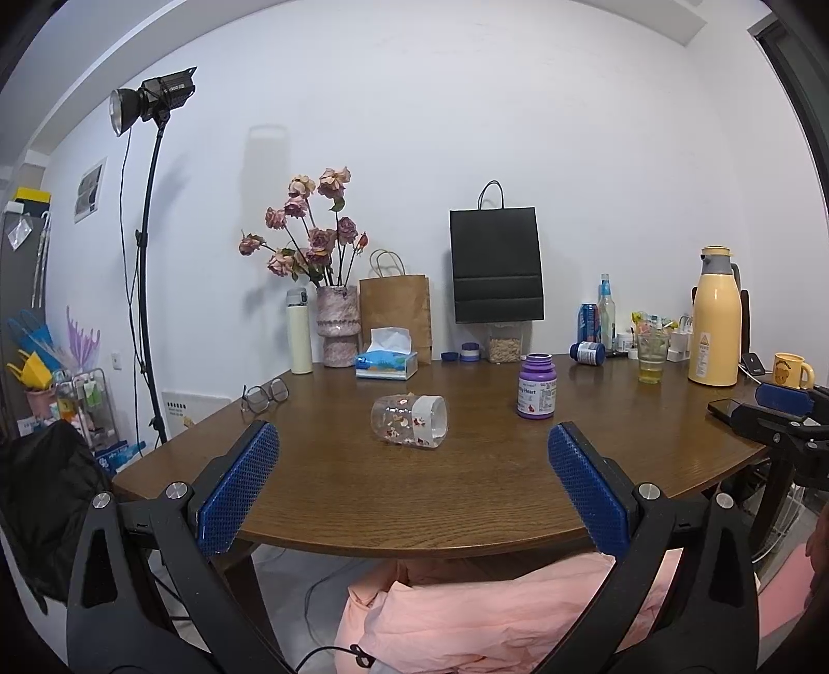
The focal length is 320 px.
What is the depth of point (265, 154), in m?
0.98
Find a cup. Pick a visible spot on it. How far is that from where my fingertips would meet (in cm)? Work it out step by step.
Where the fingertips would meet: at (411, 413), depth ~ 13.1 cm
Cup: at (410, 420), depth ~ 39.6 cm
Ahead = object depth - fingertip depth = 39.6 - 13.1 = 26.5 cm
Right of the fingertips ~ -0.3 cm
Down from the fingertips ~ 8.0 cm
Total distance = sqrt(ahead**2 + right**2 + down**2) = sqrt(26.5**2 + (-0.3)**2 + 8.0**2) = 27.7 cm
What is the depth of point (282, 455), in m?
0.38
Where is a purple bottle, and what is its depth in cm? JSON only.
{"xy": [537, 387], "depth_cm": 46.6}
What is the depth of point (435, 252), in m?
0.98
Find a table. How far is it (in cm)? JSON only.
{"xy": [363, 498], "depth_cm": 29.3}
